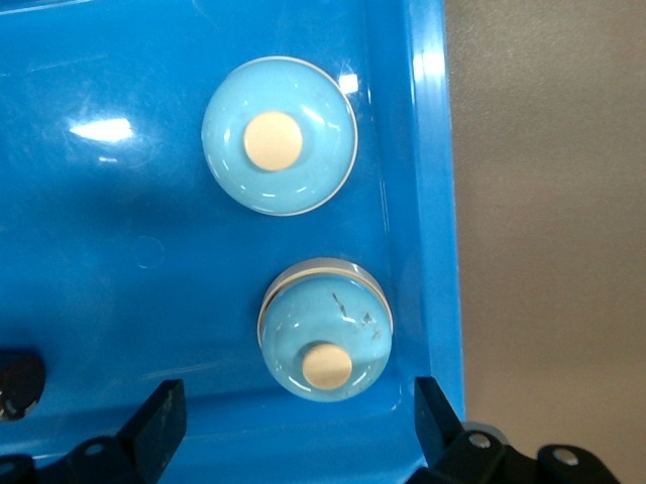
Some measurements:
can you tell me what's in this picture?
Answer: two shiny light blue round objects with beige circles on top sit in a blue tray, with black gripper fingers at the bottom edge and a plain brownish surface on the right.
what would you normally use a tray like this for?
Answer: holding or carrying things
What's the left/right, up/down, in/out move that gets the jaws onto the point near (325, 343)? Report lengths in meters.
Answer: right 0.011 m, then up 0.021 m, then back 0.008 m
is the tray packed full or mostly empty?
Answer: mostly empty
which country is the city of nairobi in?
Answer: kenya
